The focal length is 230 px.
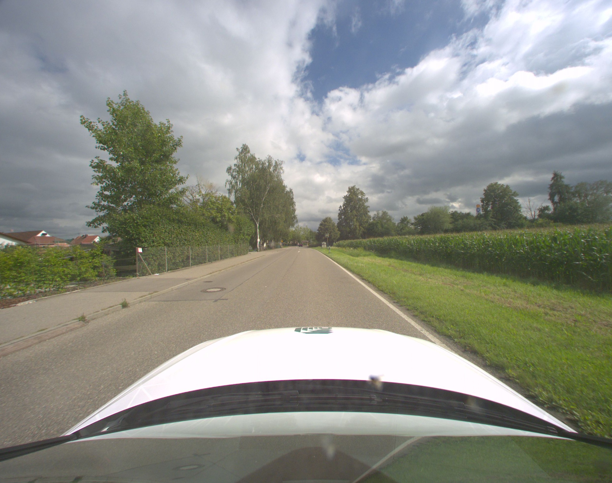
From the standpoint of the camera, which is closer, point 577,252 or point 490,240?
point 577,252

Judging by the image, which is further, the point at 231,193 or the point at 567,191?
the point at 567,191

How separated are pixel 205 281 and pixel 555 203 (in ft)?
377

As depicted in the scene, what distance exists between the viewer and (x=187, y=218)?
1384 centimetres

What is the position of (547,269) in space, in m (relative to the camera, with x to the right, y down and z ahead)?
(9.70, 1.20, 9.37)

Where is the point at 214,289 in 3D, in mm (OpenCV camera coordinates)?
(-3132, 1574, 7472)

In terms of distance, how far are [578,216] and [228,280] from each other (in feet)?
346

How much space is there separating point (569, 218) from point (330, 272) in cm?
10084

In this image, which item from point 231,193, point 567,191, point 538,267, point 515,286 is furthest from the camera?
point 567,191

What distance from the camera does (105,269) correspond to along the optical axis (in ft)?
29.1

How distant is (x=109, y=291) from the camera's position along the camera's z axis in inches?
272

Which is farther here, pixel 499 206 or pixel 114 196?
pixel 499 206

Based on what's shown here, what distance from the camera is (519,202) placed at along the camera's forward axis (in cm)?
7811

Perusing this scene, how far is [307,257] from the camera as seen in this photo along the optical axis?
22.5 metres

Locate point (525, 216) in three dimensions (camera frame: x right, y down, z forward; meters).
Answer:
(71.44, -7.77, 76.07)

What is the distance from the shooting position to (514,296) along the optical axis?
18.6 feet

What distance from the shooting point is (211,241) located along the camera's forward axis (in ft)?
57.3

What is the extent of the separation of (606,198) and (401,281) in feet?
356

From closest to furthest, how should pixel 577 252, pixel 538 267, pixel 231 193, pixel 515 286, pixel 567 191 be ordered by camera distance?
1. pixel 515 286
2. pixel 577 252
3. pixel 538 267
4. pixel 231 193
5. pixel 567 191

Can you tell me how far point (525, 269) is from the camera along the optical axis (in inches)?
369

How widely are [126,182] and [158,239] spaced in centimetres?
370

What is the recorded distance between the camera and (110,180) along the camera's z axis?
1127cm

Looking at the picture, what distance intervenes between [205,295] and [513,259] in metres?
12.2
